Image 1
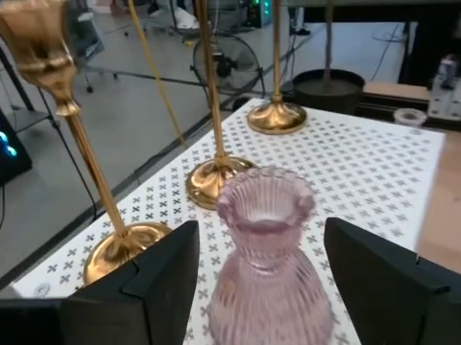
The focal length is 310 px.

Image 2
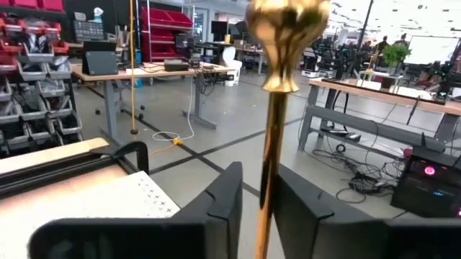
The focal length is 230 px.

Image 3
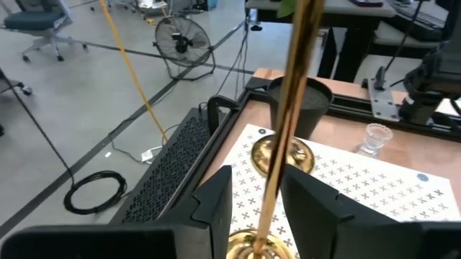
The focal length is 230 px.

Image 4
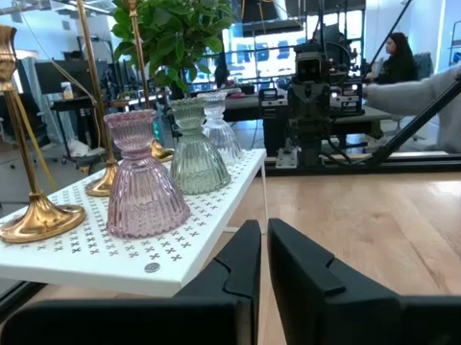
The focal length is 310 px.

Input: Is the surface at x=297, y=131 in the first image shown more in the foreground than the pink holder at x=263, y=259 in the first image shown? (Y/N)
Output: N.
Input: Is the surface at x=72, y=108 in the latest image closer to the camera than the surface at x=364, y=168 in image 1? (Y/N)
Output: N.
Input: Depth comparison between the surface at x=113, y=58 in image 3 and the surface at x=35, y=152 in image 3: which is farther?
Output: surface at x=113, y=58 in image 3
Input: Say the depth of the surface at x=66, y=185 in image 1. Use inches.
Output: 77.4
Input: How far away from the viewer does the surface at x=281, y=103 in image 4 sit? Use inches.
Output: 40.8
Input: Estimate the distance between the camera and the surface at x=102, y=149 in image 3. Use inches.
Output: 65.1
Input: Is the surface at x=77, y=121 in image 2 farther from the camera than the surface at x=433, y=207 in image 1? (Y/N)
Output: Y.
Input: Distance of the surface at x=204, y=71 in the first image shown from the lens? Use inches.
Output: 100.7
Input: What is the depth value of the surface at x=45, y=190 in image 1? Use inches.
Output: 76.6
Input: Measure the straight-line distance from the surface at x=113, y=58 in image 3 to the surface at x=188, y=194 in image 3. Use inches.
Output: 116.1
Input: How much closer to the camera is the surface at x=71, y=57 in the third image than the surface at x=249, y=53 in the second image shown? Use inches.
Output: 113.9
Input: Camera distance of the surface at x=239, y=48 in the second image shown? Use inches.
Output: 211.6
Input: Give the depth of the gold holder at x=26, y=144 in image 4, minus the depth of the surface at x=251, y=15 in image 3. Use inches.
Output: -24.0
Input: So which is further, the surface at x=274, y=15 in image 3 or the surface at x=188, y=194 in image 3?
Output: surface at x=274, y=15 in image 3
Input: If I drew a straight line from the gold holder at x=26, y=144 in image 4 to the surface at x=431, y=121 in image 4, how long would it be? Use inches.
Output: 33.0
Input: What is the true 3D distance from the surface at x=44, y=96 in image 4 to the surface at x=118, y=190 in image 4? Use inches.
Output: 197.0
